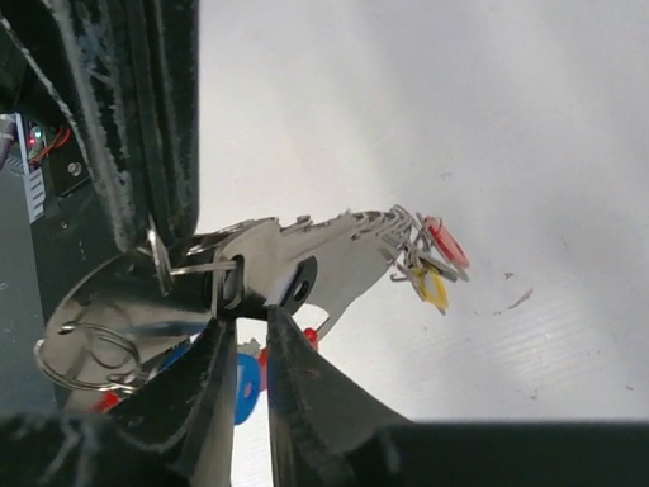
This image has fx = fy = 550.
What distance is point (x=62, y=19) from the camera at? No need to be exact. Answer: Maybe 3 inches.
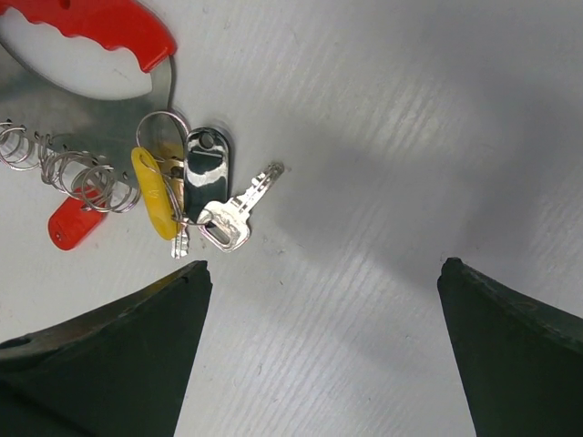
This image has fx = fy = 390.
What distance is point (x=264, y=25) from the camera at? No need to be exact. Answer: Maybe 7 inches.
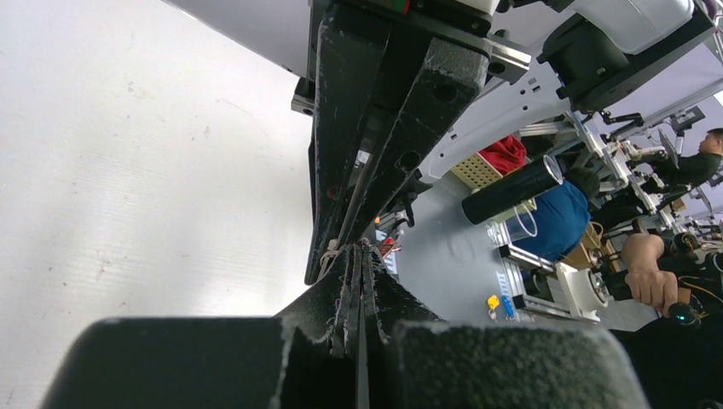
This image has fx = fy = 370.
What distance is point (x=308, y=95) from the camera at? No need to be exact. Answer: Maybe 8 inches.
